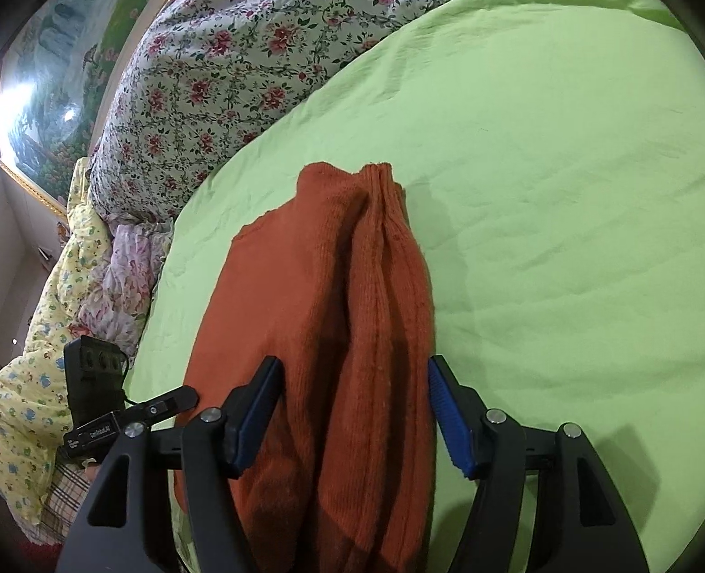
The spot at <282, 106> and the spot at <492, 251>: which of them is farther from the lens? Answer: The spot at <282, 106> is the farther one.
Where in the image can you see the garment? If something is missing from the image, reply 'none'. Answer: <338, 315>
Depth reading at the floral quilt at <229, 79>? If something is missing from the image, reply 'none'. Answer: About 0.32m.
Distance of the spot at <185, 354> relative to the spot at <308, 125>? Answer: Looks like 0.36m.
